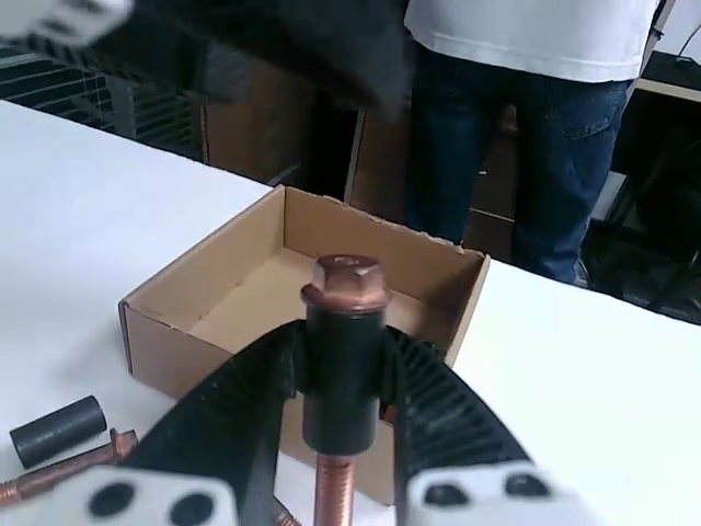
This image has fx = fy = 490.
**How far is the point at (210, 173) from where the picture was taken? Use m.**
0.463 meters

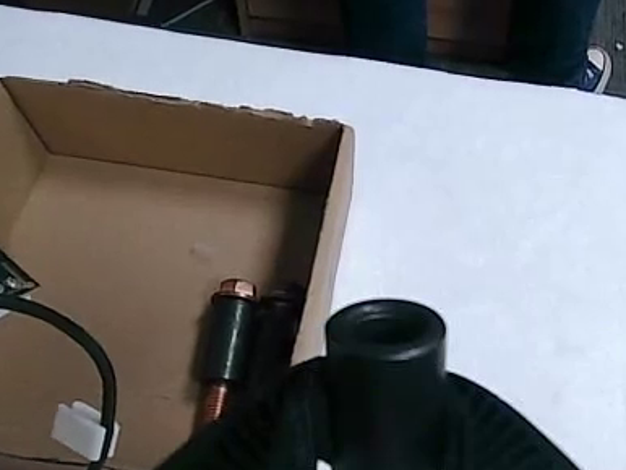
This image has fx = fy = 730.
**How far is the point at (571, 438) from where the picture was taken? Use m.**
0.280 meters

